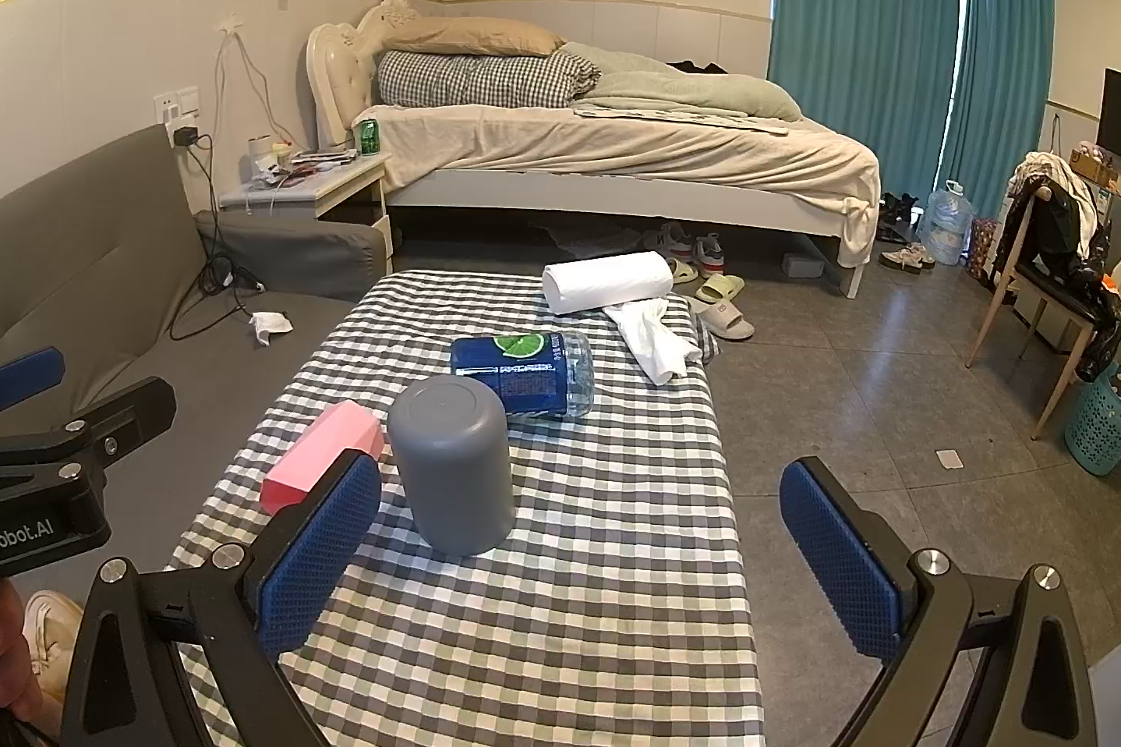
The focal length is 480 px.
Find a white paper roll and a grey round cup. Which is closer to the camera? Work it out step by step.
White paper roll: at (576, 287), depth ≈ 51.9 cm
Grey round cup: at (447, 424), depth ≈ 24.1 cm
Comparison: 24.1 < 51.9
Answer: grey round cup
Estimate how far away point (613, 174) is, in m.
1.579
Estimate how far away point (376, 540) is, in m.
0.274
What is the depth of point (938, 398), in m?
1.191
